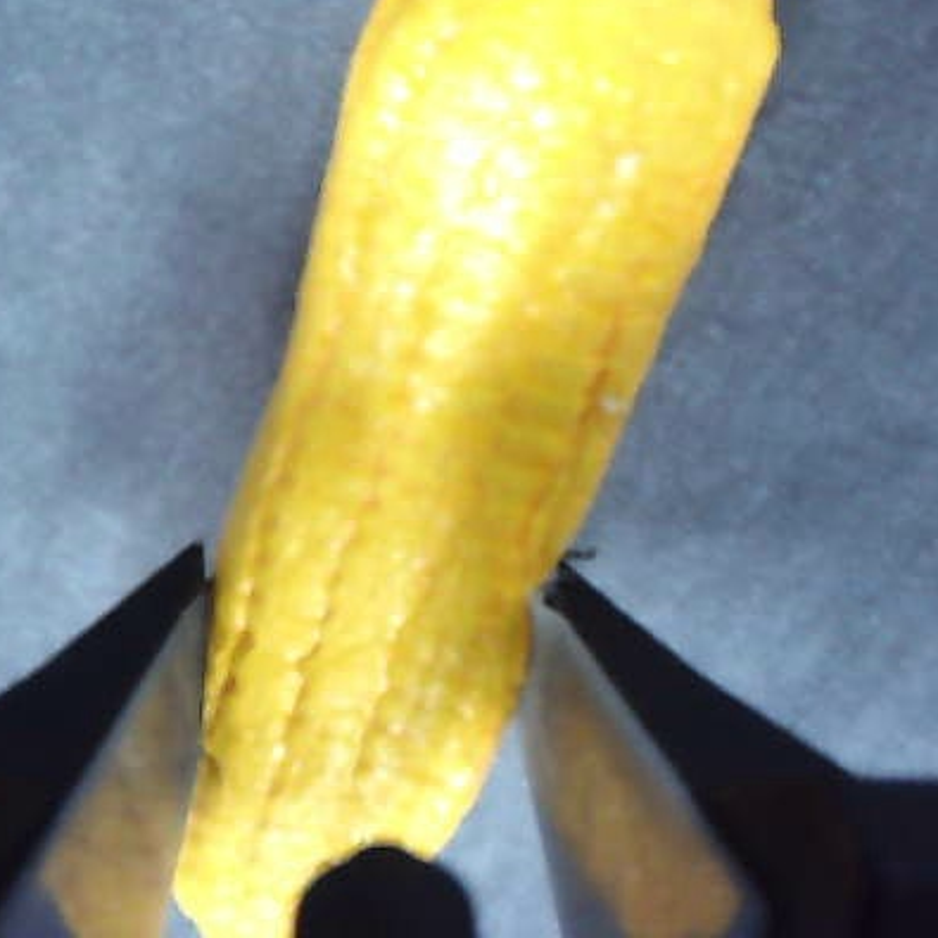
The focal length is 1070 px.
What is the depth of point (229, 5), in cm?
13.6
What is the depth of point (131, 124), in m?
0.14
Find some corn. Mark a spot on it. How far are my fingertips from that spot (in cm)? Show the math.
Where the fingertips would meet: at (367, 571), depth ~ 13.4 cm
Corn: at (506, 345), depth ~ 10.7 cm
Ahead = object depth - fingertip depth = 10.7 - 13.4 = -2.7 cm
Right of the fingertips ~ 1.4 cm
Down from the fingertips ~ -2.8 cm
Straight-line distance = sqrt(ahead**2 + right**2 + down**2) = sqrt((-2.7)**2 + 1.4**2 + (-2.8)**2) = 4.1 cm
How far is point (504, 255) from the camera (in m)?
0.10
